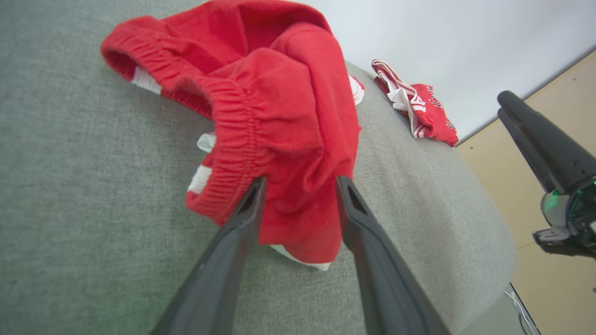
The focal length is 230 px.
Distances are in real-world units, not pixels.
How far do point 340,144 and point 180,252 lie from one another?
9.2 cm

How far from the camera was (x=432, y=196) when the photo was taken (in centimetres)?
27.7

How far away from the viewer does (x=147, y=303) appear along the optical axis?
0.09 m

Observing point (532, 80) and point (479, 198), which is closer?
point (479, 198)

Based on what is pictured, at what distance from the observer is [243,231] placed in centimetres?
7.6

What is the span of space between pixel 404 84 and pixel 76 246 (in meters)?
0.42

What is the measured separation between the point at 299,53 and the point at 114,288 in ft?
0.47

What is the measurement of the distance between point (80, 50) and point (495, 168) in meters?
1.34

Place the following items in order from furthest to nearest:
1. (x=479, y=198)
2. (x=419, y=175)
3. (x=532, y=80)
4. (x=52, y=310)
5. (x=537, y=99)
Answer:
(x=532, y=80) > (x=537, y=99) > (x=479, y=198) > (x=419, y=175) > (x=52, y=310)

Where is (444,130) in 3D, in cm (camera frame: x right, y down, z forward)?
(26.2, -5.2, 39.6)

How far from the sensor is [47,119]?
100 mm

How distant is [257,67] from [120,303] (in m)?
0.11

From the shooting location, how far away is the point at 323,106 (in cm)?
11.6

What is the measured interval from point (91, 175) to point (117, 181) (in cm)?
1.1

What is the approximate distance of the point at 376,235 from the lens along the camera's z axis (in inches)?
2.87

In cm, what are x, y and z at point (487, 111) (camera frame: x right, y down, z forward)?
(90.5, -22.8, 104.4)

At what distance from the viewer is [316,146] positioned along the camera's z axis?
108 millimetres

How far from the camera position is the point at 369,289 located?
64 mm

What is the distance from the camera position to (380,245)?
0.07 m

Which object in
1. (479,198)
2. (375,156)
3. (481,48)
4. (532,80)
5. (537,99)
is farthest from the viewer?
(532,80)

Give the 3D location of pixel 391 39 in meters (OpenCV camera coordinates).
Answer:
(0.256, -0.323, 0.601)

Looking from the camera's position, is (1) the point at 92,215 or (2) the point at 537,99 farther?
(2) the point at 537,99

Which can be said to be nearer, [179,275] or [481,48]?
[179,275]
